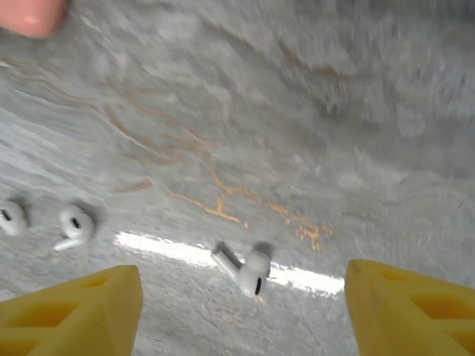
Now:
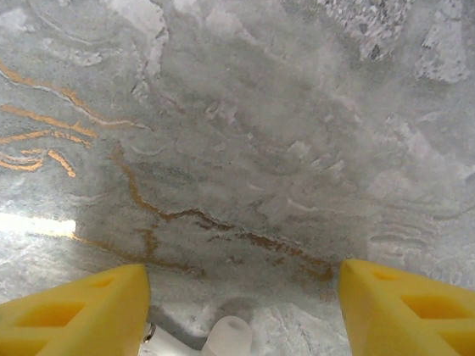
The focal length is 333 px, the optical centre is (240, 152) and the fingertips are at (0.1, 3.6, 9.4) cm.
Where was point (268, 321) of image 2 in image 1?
[281, 258]
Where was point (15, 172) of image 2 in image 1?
[164, 164]
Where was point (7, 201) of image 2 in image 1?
[159, 177]
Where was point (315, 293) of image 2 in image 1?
[309, 245]
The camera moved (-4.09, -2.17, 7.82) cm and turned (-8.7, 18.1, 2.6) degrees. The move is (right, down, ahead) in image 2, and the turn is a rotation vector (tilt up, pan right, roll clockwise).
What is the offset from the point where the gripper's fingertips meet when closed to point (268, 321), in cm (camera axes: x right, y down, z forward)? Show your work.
In image 1: (281, 258)
Lens distortion: small
With the camera's turn undone = (281, 258) rotated by (8.7, -18.1, -2.6) degrees = (179, 205)
Parallax in y = 205 - 321 = -116 px
Pixels from centre = 205 - 152 = 53 px
Depth = (focal length · move down - pixels from centre · move ahead) / parallax = (333 · (-2.17) - 53 · 7.82) / (-116) = (-722.61 - 414.46) / (-116) = -1137.07 / (-116) = 9.8 cm
Right of the camera = (x - centre x) · depth / focal length = (268 - 240) · 9.8 / 333 = 0.8 cm
Down from the camera = (y - centre y) · depth / focal length = (321 - 152) · 9.8 / 333 = 5.0 cm
From the fingertips = (right, down, depth) - fingertips = (0.8, 5.0, 9.8) - (0.1, 3.6, 9.4) = (0.7, 1.4, 0.4) cm
Between the fingers? maybe
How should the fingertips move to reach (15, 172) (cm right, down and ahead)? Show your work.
In image 1: (164, 164)
Lens distortion: small
With the camera's turn undone = (164, 164) rotated by (8.7, -18.1, -2.6) degrees = (39, 118)
Parallax in y = 118 - 172 = -54 px
Pixels from centre = 118 - 152 = -34 px
Depth = (focal length · move down - pixels from centre · move ahead) / parallax = (333 · (-2.17) - (-34) · 7.82) / (-54) = (-722.61 - (-265.88)) / (-54) = -456.73 / (-54) = 8.5 cm
Right of the camera = (x - centre x) · depth / focal length = (15 - 240) · 8.5 / 333 = -5.7 cm
Down from the camera = (y - centre y) · depth / focal length = (172 - 152) · 8.5 / 333 = 0.5 cm
From the fingertips = (right, down, depth) - fingertips = (-5.7, 0.5, 8.5) - (0.1, 3.6, 9.4) = (-5.8, -3.1, -0.9) cm
Between the fingers? no
